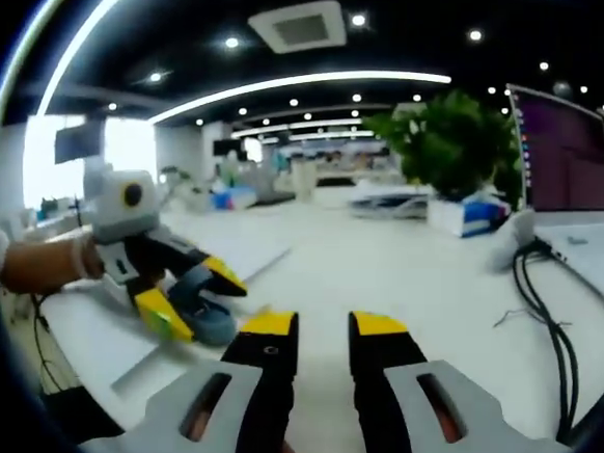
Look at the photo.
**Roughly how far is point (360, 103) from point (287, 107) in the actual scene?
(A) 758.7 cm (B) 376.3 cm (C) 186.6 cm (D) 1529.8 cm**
(C) 186.6 cm

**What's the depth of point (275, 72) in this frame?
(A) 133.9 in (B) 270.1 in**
(A) 133.9 in

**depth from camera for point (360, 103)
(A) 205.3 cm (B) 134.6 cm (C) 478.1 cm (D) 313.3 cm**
(C) 478.1 cm

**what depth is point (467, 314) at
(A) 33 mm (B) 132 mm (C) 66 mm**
(B) 132 mm

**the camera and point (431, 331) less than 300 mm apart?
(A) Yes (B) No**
(A) Yes

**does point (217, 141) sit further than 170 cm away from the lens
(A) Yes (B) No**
(A) Yes

